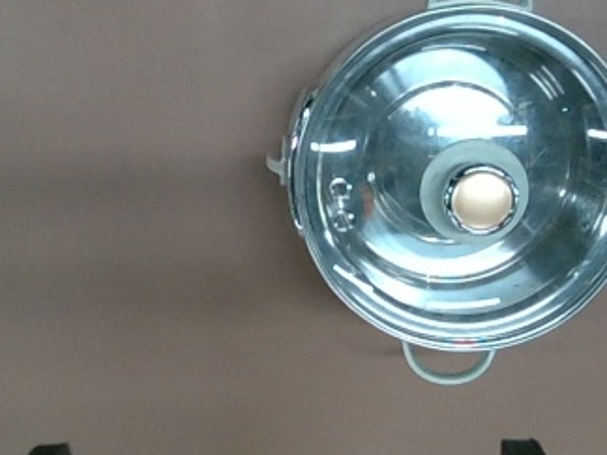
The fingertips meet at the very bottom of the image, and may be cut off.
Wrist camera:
- how much do we translate the arm in the plane normal to the approach direction to target the pot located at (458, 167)
Round it.
- right: 9 centimeters / up: 4 centimeters
- The pot — how far ahead of the fingertips along the approach axis? Round it.
- 30 centimeters
